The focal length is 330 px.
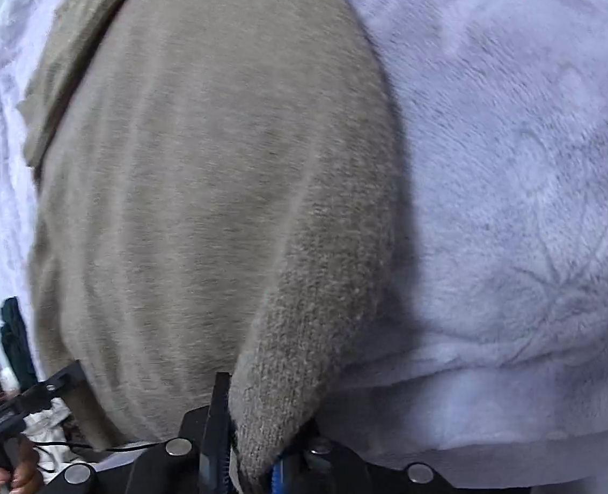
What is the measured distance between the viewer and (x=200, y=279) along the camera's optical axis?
11.4cm

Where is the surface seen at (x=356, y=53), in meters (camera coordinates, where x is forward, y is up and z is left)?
(0.074, 0.049, -0.015)

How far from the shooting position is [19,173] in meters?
0.404

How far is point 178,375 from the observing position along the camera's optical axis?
12.5 centimetres

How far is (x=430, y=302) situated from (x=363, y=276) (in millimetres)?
19

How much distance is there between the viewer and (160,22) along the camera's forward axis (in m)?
0.135

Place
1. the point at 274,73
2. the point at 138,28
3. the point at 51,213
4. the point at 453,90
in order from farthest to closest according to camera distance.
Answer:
1. the point at 51,213
2. the point at 138,28
3. the point at 274,73
4. the point at 453,90

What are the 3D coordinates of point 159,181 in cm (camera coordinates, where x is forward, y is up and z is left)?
(12.5, 2.8, 5.8)

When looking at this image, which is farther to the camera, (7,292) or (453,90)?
(7,292)

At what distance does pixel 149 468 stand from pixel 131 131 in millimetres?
151

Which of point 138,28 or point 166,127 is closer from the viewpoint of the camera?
point 166,127

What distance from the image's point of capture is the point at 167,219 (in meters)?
0.122

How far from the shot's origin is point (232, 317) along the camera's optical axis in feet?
0.355

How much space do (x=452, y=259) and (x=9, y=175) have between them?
74.6 centimetres

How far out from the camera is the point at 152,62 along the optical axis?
0.447 ft

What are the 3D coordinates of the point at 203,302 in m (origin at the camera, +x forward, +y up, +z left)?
(0.113, -0.019, 0.036)

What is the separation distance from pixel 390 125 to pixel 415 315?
4.6cm

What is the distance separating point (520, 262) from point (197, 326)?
106mm

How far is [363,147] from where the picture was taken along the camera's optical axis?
0.241 feet

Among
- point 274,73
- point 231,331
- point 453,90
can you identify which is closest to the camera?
point 453,90

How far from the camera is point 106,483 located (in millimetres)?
53

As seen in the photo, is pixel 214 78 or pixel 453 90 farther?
pixel 214 78

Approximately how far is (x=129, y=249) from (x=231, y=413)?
3.74 inches
